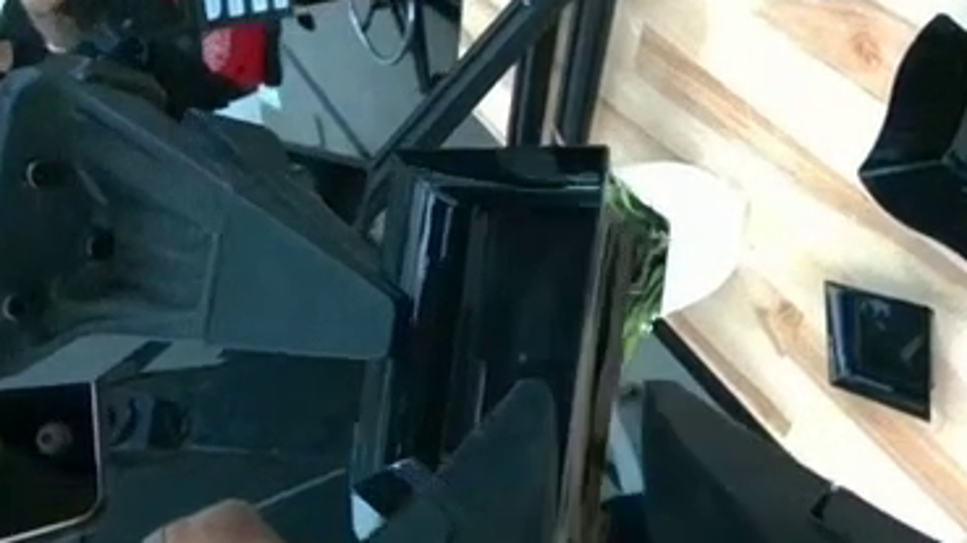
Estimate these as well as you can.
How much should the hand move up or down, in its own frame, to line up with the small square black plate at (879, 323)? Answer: 4.6 in down
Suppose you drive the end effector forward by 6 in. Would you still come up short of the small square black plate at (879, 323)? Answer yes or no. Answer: yes
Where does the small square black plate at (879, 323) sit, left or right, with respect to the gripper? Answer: right
